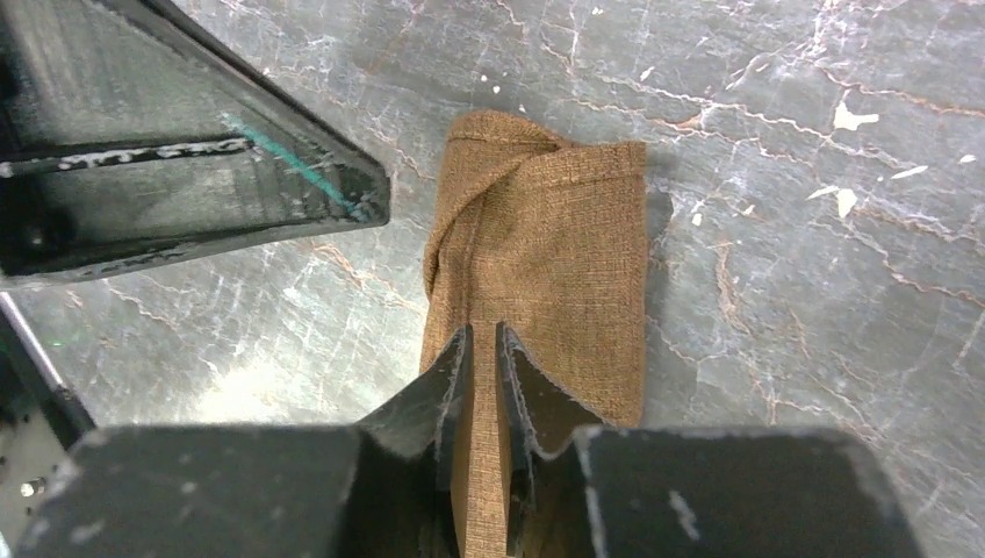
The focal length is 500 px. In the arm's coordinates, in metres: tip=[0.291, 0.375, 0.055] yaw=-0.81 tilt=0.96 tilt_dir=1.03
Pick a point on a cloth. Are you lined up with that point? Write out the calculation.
Cloth: at (534, 252)
Spot straight below the gripper: (529, 327)
Offset right in the picture ≈ 0.008 m
Offset up in the picture ≈ 0.027 m
Picture right, in the arm's axes = (cos(yaw), sin(yaw)) = (cos(-0.81), sin(-0.81)) = (0.689, -0.724)
Picture up, in the arm's axes = (-sin(yaw), cos(yaw)) = (0.724, 0.689)
Move = offset right × picture right + offset up × picture up = 0.008 × (0.689, -0.724) + 0.027 × (0.724, 0.689) = (0.025, 0.013) m
New position = tip + move = (0.291, 0.375) + (0.025, 0.013) = (0.316, 0.388) m
Distance to move = √(0.025² + 0.013²) = 0.028 m
Lined up (within 0.02 m)? 0.028 ≥ 0.02, so no
